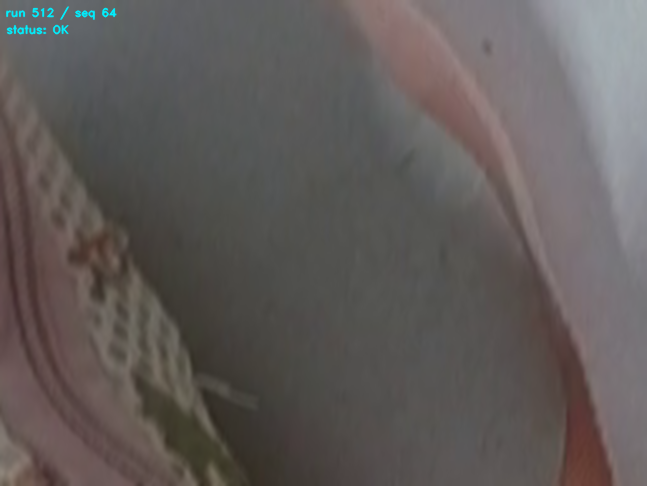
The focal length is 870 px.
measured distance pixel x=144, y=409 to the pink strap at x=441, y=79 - 0.067m
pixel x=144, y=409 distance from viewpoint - 0.092m
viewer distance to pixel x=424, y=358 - 0.133m
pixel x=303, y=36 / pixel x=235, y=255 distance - 0.041m
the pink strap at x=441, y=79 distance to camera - 0.127m
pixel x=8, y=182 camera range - 0.087m
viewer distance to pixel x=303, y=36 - 0.141m
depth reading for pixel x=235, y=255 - 0.155m
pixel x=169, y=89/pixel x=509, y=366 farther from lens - Pixel x=169, y=89
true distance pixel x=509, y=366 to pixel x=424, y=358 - 0.015m
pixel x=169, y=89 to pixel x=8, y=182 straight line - 0.078m
